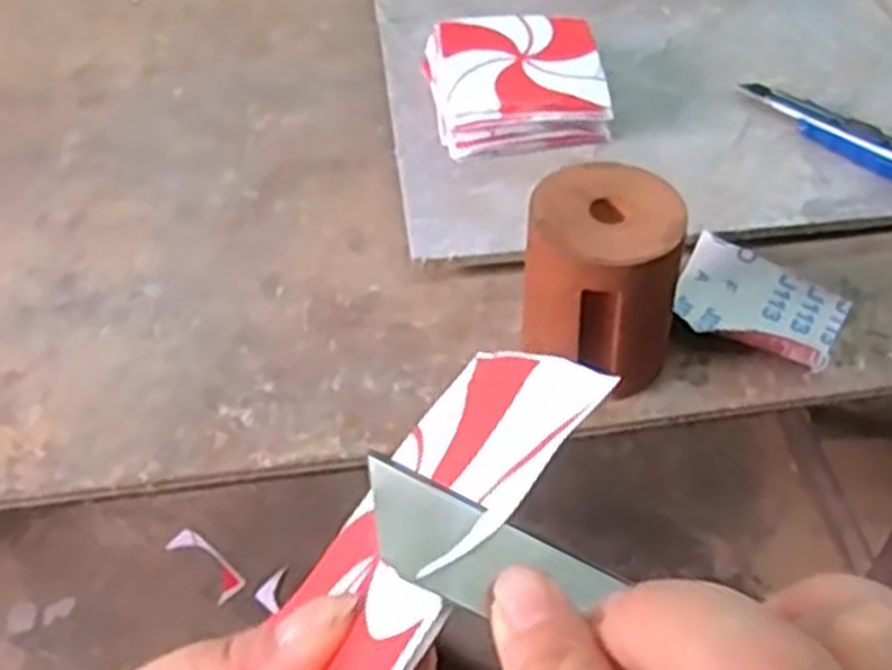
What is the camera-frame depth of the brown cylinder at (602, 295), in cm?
52.6
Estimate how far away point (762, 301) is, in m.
0.56
